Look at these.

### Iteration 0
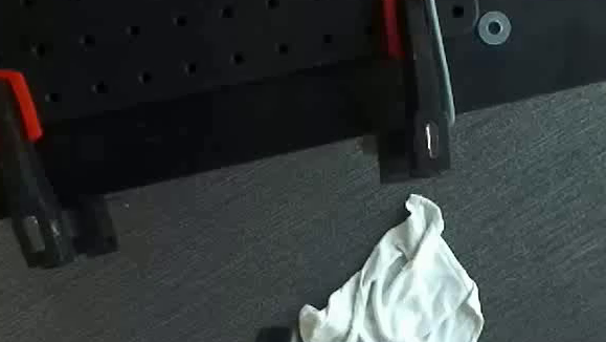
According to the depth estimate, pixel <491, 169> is 1.4 m from the camera.
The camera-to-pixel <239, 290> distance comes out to 1.4 m.

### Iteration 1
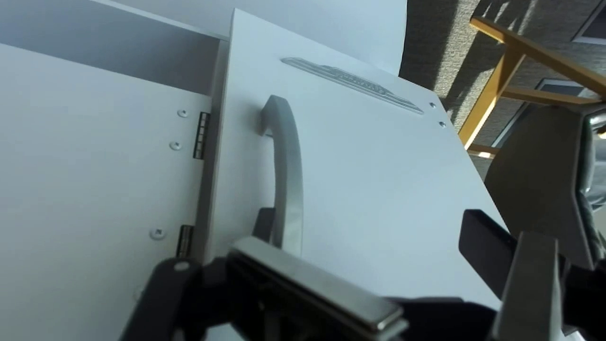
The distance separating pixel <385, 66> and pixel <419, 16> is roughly 0.9 m.
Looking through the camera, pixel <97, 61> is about 0.3 m away.
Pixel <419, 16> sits 1.2 m from the camera.

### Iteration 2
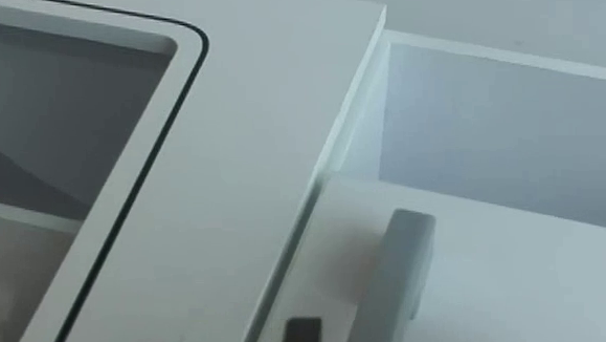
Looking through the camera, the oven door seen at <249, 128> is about 0.3 m away.
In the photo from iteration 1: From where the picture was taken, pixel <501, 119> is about 1.6 m away.
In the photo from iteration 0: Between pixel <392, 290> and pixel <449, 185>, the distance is 0.2 m.

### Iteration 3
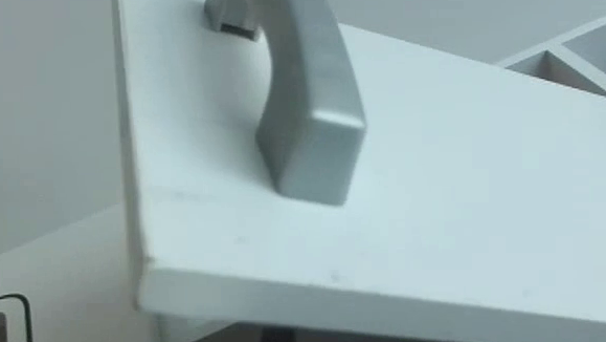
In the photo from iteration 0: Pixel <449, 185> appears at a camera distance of 1.4 m.
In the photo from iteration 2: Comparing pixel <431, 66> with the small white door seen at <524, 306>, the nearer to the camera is the small white door seen at <524, 306>.
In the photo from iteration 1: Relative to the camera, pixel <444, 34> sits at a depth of 1.2 m.
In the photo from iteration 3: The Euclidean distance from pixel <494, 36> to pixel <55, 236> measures 0.3 m.
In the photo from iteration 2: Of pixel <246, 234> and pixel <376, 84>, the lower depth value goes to pixel <246, 234>.
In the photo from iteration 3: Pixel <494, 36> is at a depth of 0.5 m.
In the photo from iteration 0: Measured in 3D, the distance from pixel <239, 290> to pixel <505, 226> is 0.5 m.
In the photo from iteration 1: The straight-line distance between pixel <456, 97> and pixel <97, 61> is 1.4 m.
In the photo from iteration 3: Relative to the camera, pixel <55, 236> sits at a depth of 0.4 m.
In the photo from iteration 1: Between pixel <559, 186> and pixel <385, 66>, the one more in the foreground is pixel <385, 66>.
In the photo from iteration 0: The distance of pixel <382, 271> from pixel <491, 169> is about 0.3 m.
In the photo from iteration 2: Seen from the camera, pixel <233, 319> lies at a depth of 0.2 m.
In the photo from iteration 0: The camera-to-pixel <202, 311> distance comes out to 1.4 m.
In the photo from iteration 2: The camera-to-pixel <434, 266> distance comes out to 0.2 m.
